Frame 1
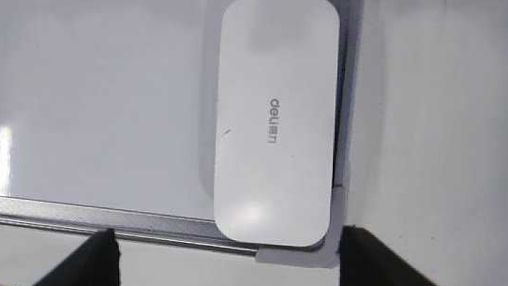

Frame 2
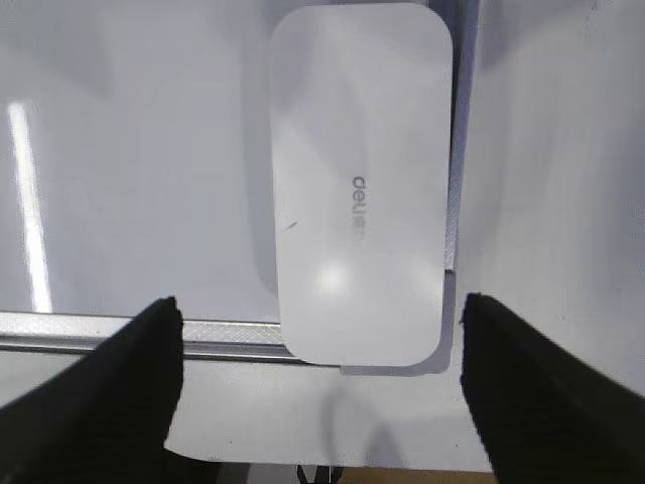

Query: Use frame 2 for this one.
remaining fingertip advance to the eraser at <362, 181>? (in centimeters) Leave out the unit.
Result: 7
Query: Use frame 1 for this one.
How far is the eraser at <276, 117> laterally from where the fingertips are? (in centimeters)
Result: 3 to the right
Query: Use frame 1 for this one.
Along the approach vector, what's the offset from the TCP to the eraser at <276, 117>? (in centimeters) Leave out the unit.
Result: 13
